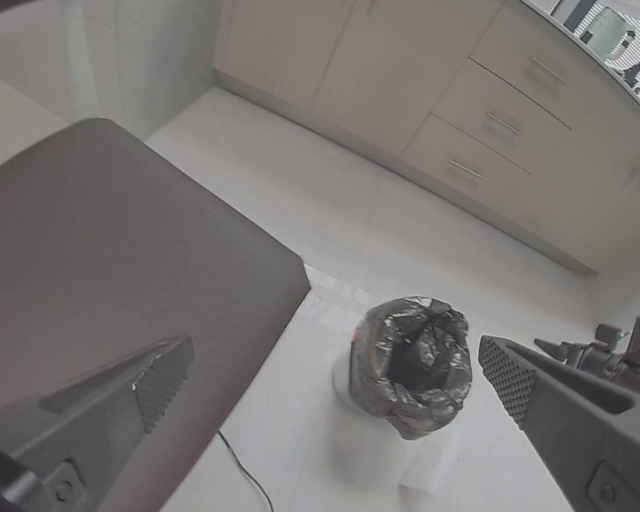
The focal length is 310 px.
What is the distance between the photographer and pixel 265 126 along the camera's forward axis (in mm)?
1091

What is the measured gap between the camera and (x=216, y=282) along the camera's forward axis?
0.960ft

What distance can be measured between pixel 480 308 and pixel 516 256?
16.49 inches

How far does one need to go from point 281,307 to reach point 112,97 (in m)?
0.747

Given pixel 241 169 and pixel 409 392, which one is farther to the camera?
pixel 241 169

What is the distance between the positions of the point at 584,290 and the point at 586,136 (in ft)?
3.074

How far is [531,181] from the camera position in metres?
0.977

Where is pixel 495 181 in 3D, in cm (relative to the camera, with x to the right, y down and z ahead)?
(66.6, -26.1, 102.9)

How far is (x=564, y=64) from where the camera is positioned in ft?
2.042

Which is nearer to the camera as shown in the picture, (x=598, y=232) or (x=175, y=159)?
(x=175, y=159)

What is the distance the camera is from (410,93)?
869mm

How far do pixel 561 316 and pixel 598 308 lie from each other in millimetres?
303

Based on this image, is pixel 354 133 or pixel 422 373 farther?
pixel 354 133

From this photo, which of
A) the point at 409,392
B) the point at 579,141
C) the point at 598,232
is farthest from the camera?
the point at 598,232

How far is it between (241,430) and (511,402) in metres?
0.668

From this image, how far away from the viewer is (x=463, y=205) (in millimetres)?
1229

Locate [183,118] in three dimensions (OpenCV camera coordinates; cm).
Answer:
(-49.4, -47.1, 96.6)

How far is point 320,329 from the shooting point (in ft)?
2.594

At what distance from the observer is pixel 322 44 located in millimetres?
814

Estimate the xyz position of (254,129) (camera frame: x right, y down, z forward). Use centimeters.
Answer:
(-25.0, -46.0, 105.8)

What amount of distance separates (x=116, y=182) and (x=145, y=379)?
30.9cm

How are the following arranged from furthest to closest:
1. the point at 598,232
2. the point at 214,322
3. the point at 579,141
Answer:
the point at 598,232, the point at 579,141, the point at 214,322

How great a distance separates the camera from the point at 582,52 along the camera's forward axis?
57.2 centimetres
